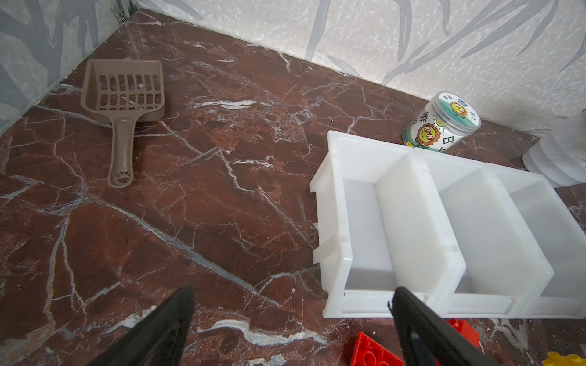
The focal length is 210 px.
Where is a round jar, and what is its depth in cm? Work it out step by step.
Position in the image: (448, 120)
Endpoints: (422, 111), (457, 142)
Apparent size = sqrt((457 - 422)^2 + (142 - 111)^2) = 47 px
Real size ≈ 7.6 cm
Depth = focal length * real size / apparent size = 210 * 7.6 / 47 = 34.0 cm
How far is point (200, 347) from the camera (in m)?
0.18
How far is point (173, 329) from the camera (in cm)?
8.1
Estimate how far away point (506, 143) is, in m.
0.51
